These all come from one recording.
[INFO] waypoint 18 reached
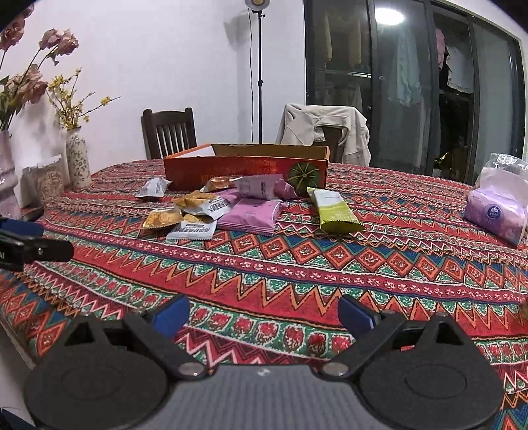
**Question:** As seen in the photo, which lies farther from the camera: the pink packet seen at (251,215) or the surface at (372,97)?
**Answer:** surface at (372,97)

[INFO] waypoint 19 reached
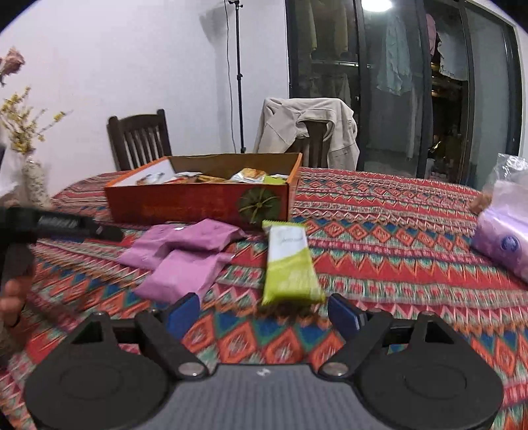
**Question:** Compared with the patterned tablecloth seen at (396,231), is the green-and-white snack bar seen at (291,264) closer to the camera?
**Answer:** yes

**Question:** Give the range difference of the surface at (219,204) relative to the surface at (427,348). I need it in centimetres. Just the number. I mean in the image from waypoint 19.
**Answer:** 26.8

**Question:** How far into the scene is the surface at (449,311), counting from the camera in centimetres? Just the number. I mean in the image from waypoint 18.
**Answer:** 16.5

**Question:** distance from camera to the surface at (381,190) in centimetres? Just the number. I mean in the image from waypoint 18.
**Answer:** 48.2

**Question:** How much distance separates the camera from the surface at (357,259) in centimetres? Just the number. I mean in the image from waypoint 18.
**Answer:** 24.6

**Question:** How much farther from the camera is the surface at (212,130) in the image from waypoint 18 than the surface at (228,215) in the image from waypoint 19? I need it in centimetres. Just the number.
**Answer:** 123.5

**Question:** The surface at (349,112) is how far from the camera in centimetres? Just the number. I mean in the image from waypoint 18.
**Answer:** 116.5

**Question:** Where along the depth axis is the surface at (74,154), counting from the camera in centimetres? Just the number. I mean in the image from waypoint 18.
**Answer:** 52.4

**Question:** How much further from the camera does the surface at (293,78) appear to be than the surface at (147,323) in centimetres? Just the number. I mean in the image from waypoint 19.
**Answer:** 154.4

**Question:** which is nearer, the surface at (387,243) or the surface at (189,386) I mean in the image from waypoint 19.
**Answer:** surface at (189,386)

